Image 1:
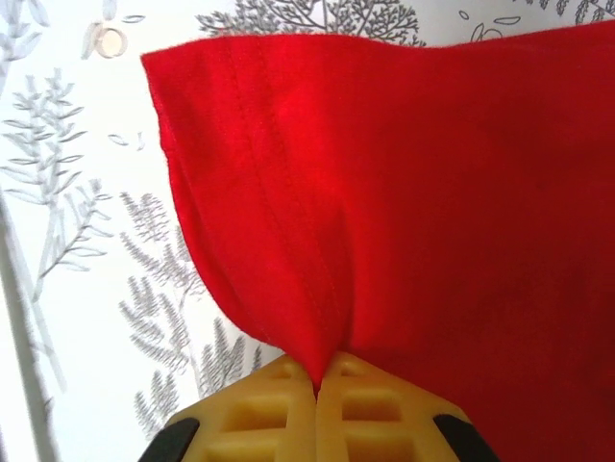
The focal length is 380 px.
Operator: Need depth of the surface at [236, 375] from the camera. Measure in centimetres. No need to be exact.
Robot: 10
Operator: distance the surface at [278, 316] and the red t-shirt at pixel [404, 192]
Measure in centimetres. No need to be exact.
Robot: 4
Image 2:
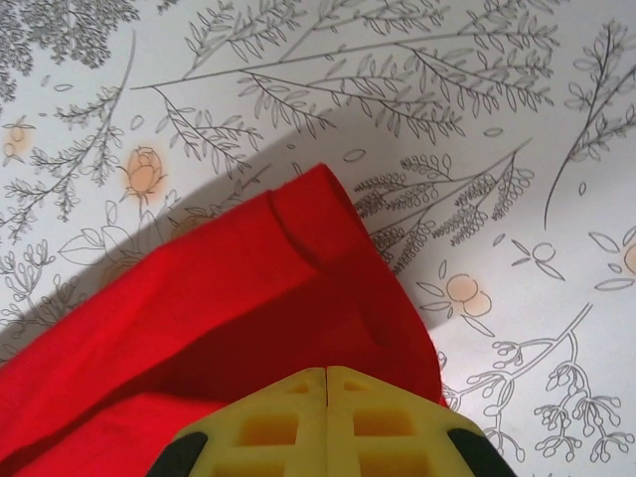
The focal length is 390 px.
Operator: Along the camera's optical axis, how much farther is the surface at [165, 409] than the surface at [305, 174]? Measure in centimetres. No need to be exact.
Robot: 3
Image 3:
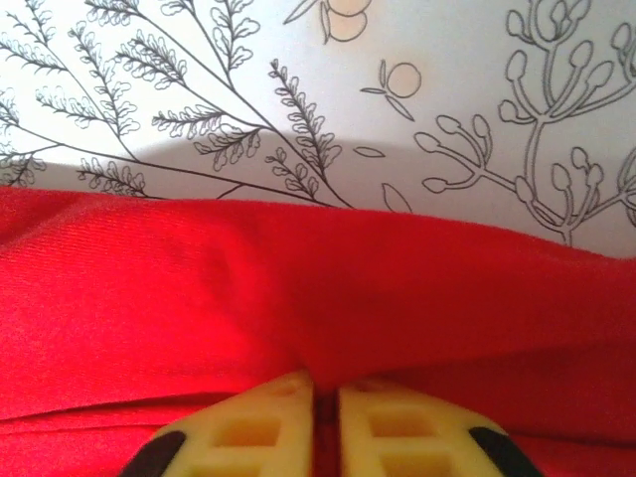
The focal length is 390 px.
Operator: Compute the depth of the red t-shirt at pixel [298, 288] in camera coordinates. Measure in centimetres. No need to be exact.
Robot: 8
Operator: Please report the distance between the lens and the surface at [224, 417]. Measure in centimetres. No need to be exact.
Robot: 7
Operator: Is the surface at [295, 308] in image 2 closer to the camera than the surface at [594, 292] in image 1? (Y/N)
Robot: N
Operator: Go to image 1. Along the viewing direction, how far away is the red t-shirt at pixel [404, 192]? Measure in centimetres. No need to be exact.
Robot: 9
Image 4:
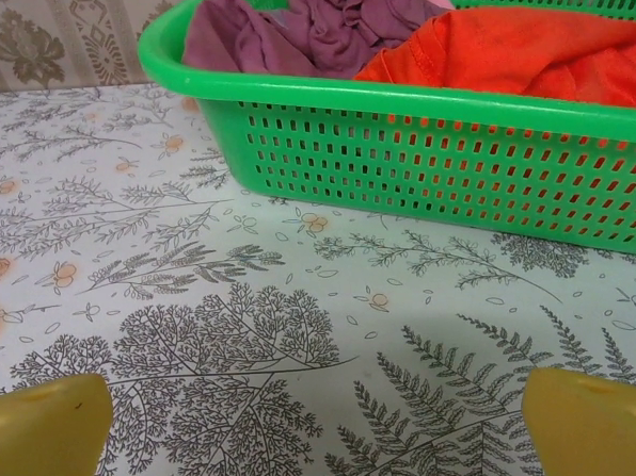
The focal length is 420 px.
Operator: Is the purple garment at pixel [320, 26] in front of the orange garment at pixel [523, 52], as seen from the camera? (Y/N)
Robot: N
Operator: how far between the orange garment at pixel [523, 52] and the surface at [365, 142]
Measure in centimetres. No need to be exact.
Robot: 11
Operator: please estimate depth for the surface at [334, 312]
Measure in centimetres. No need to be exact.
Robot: 21
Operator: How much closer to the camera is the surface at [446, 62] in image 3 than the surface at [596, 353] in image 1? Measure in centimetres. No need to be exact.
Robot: 2
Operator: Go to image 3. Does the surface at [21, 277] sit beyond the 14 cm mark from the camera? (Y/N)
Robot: N
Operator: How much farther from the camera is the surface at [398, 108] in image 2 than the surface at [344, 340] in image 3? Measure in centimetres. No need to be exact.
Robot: 5
